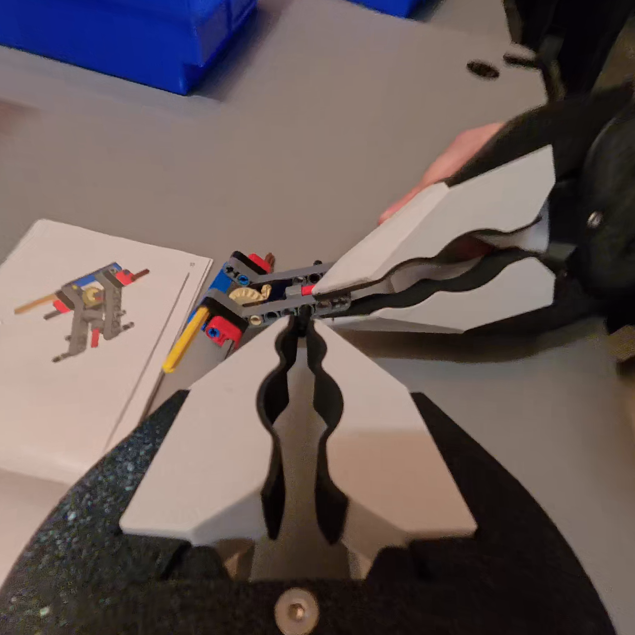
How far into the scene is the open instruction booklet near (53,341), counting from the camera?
about 17 cm

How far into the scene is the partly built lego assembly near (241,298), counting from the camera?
about 17 cm

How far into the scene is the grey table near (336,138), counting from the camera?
about 31 cm

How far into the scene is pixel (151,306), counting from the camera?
about 20 cm

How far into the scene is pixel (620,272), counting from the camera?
about 17 cm

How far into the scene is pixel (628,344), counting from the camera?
about 31 cm

